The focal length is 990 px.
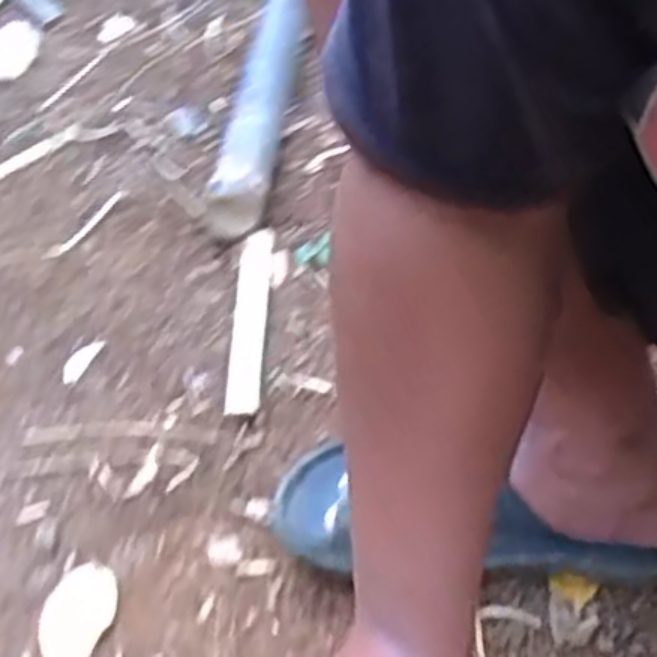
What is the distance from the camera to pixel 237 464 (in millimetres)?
793

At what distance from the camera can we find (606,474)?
61.3 cm

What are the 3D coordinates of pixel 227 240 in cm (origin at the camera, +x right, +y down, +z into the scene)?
(-10.3, -9.0, 100.0)

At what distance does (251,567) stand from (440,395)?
0.358 m

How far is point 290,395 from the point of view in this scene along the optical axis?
32.76 inches

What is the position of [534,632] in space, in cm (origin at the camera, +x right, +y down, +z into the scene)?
(13.1, 19.2, 66.9)

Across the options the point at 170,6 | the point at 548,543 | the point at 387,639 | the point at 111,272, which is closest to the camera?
the point at 387,639

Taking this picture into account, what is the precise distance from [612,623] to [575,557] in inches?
1.90

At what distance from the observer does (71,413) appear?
0.850 metres

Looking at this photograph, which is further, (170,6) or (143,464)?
(170,6)

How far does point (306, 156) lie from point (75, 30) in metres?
0.494

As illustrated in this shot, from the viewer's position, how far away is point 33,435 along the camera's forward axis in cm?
83.2

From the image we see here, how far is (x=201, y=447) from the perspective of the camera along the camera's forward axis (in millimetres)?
812

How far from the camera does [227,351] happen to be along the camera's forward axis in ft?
2.926

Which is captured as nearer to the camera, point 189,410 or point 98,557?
point 98,557

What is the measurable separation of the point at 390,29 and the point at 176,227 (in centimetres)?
73.0

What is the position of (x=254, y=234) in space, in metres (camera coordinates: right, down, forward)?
(-0.075, -0.095, 0.985)

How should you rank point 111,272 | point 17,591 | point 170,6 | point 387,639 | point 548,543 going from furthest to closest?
1. point 170,6
2. point 111,272
3. point 17,591
4. point 548,543
5. point 387,639

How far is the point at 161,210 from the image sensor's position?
104.1 centimetres

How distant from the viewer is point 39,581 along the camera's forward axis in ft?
2.416

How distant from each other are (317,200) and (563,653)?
535 mm

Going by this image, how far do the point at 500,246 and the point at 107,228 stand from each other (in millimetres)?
712

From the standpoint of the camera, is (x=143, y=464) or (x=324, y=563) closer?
(x=324, y=563)
